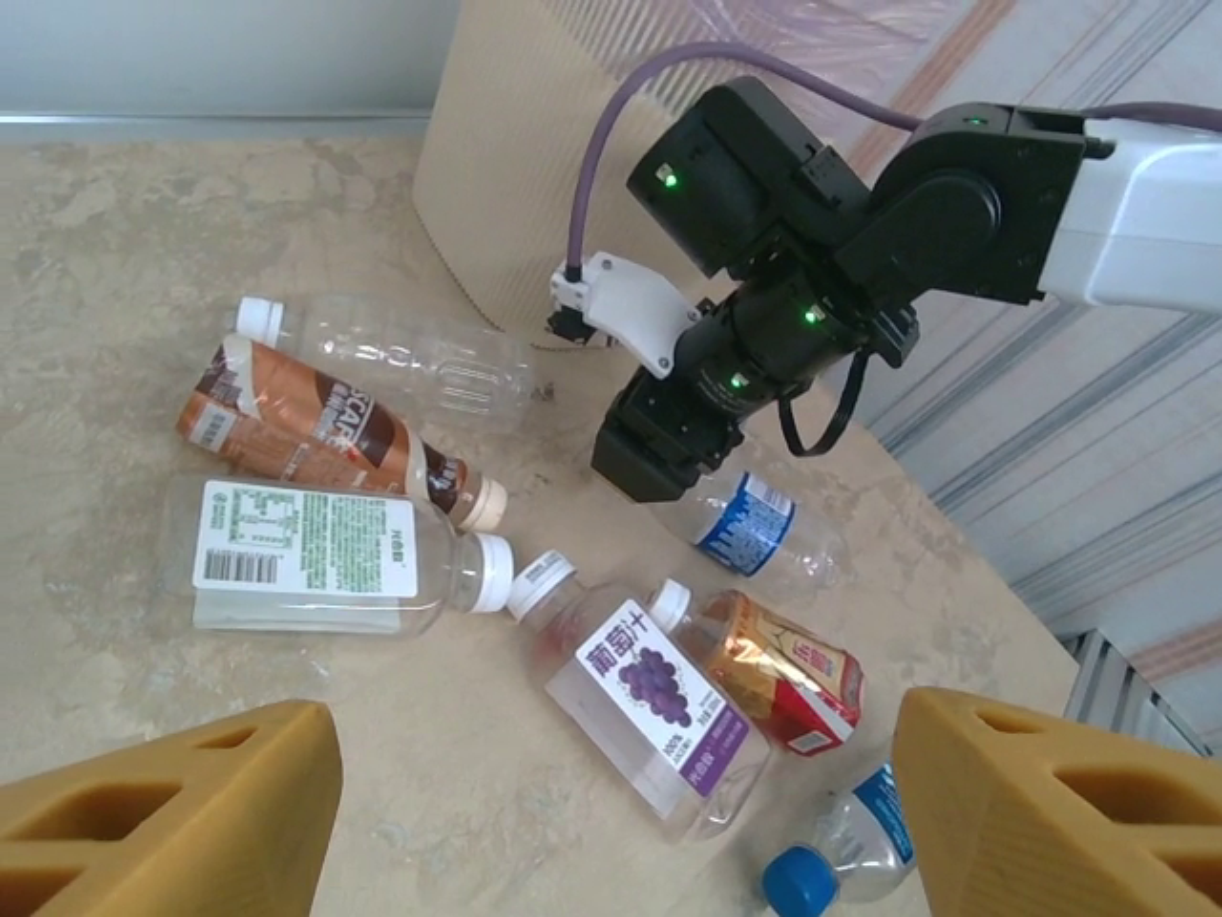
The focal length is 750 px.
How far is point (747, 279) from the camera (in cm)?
34.3
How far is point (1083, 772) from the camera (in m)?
0.070
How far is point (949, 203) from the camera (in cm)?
26.4
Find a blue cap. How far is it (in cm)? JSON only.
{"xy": [799, 879], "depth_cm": 35.4}
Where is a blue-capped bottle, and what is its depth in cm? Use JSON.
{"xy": [854, 860], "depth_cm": 36.8}
